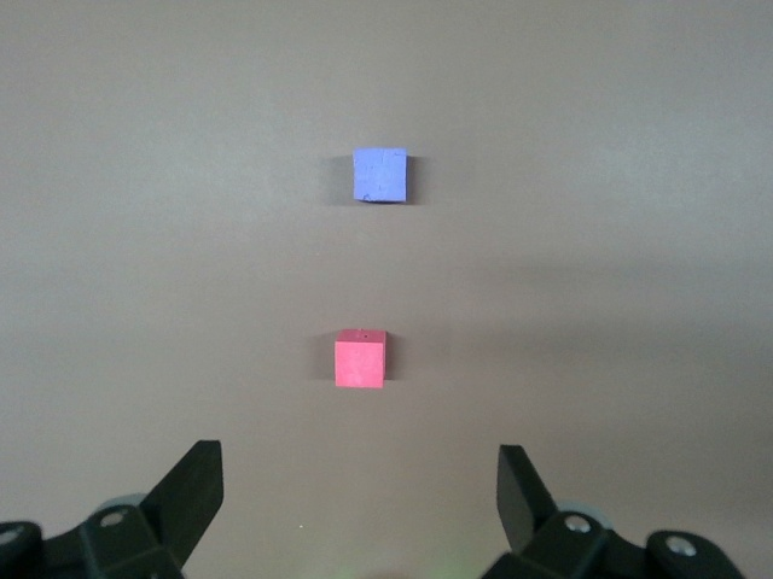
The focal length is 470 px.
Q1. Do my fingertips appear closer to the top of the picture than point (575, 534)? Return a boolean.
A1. True

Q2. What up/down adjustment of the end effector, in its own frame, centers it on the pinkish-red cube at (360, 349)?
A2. Down: 1.6 inches

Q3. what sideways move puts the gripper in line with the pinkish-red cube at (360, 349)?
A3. Left: 1.1 inches

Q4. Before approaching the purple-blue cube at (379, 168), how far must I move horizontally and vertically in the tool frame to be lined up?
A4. Left: 0.1 inches / up: 6.8 inches

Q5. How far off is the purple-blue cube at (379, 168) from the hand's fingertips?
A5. 16.8 inches

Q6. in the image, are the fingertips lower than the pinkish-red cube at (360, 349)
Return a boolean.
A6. True

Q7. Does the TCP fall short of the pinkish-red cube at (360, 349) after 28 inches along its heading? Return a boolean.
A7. False

